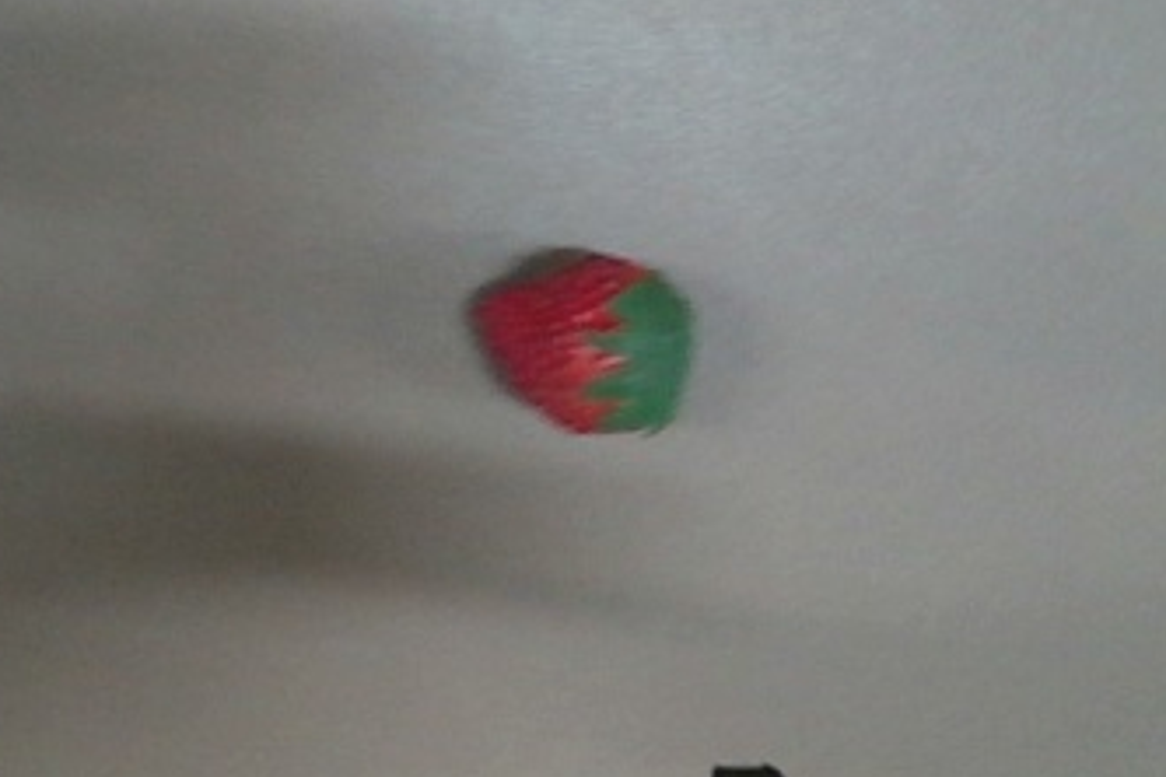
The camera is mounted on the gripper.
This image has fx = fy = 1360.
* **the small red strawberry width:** 3.6cm
